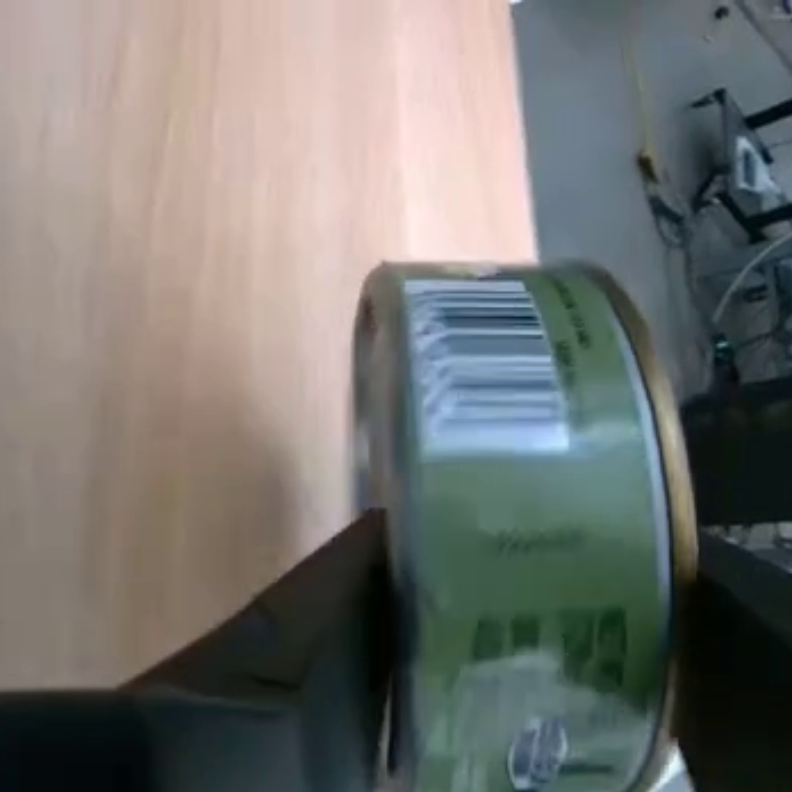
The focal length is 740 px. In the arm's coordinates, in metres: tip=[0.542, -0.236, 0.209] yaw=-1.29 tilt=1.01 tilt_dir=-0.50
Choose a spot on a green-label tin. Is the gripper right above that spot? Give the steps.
Green-label tin: pixel (522, 535)
Spot straight below the gripper: (272, 560)
Error right in the image: about -0.024 m, after correcting for the viewing angle (in raw pixels, the point is right of the landing spot)
Error up in the image: about -0.004 m
Image right, in the arm's axes = (cos(yaw), sin(yaw)) = (cos(-1.29), sin(-1.29)) = (0.277, -0.961)
Image up, in the arm's axes = (-sin(yaw), cos(yaw)) = (0.961, 0.277)
Move = error right * image right + error up * image up = -0.024 * (0.277, -0.961) + (-0.004) * (0.961, 0.277) = (-0.010, 0.022) m
New position = tip + move = (0.542, -0.236) + (-0.010, 0.022) = (0.532, -0.214) m
Length of the move = sqrt((-0.010)^2 + 0.022^2) = 0.024 m
Lined up (within 0.02 m)? 0.024 >= 0.02, so no
